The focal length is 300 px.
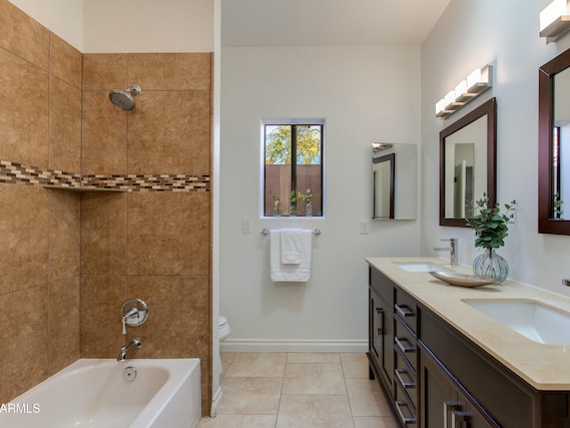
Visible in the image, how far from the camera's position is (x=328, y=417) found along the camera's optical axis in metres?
1.71

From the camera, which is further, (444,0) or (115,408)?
(444,0)

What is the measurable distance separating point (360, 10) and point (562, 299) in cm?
210

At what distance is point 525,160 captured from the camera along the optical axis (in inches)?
52.1

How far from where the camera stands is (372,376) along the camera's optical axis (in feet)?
6.90

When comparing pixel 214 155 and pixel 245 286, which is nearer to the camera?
pixel 214 155

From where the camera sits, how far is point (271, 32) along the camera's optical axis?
2369 mm

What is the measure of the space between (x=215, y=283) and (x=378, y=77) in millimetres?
2106

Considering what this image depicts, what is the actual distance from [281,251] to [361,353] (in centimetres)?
109

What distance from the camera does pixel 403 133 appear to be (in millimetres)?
2510

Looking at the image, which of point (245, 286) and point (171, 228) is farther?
point (245, 286)

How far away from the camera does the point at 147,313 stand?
5.60 feet

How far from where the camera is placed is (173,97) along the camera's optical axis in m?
1.72

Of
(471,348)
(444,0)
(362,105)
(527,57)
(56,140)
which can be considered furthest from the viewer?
(362,105)

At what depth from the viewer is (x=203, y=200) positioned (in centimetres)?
172

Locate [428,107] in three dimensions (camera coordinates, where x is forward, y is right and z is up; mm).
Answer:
(2358, 1138, 842)

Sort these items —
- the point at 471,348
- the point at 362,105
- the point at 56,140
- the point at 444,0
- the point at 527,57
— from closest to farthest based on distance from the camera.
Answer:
the point at 471,348, the point at 527,57, the point at 56,140, the point at 444,0, the point at 362,105

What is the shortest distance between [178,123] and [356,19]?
5.07ft

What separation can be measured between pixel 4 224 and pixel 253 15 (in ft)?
6.50

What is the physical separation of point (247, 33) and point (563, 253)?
244 cm

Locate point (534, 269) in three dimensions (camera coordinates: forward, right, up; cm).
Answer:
(126, 107, -24)

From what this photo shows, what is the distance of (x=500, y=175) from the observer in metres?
1.51

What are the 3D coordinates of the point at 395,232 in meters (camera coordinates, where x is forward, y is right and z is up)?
(2.52, 0.93, -0.15)
